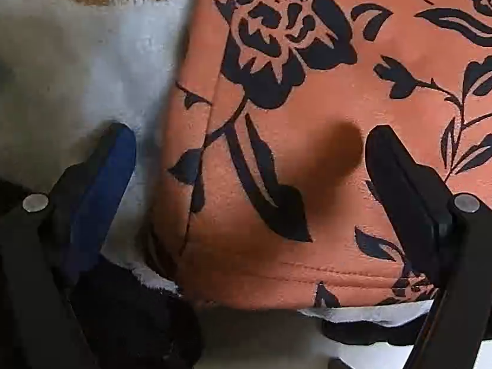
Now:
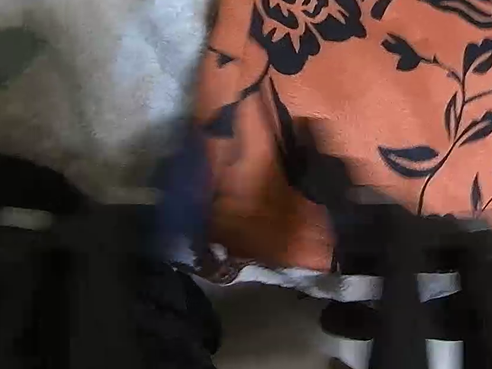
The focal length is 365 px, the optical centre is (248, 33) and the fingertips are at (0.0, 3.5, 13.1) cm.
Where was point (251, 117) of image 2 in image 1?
[223, 160]
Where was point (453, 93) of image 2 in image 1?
[451, 118]
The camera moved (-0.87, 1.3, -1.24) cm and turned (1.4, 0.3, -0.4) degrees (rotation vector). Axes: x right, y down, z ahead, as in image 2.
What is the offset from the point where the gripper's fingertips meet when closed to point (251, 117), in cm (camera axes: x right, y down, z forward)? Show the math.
In image 1: (223, 160)
Lens distortion: small
Without the rotation = (223, 160) rotated by (-1.4, -0.3, 0.4) degrees = (220, 170)
Parallax in y = 170 - 117 = 53 px
Pixels from centre = 170 - 33 = 137 px
Depth = (focal length · move down - pixels from centre · move ahead) / parallax = (365 · 1.3 - 137 · (-1.24)) / 53 = (474.5 - (-169.88)) / 53 = 644.38 / 53 = 12.2 cm
Right of the camera = (x - centre x) · depth / focal length = (251 - 248) · 12.2 / 365 = 0.1 cm
Down from the camera = (y - centre y) · depth / focal length = (117 - 33) · 12.2 / 365 = 2.8 cm
From the fingertips = (right, down, depth) - fingertips = (0.1, 2.8, 12.2) - (0.0, 3.5, 13.1) = (0.1, -0.7, -0.9) cm
Between the fingers? yes
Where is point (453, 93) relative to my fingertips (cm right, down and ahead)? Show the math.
In image 1: (451, 118)
Lens distortion: too large to triangulate
Depth ≈ 15.1 cm
Right of the camera ≈ 9.7 cm
Down from the camera ≈ 2.8 cm
From the fingertips = (right, down, depth) - fingertips = (9.7, 2.8, 15.1) - (0.0, 3.5, 13.1) = (9.7, -0.7, 2.0) cm
Between the fingers? no
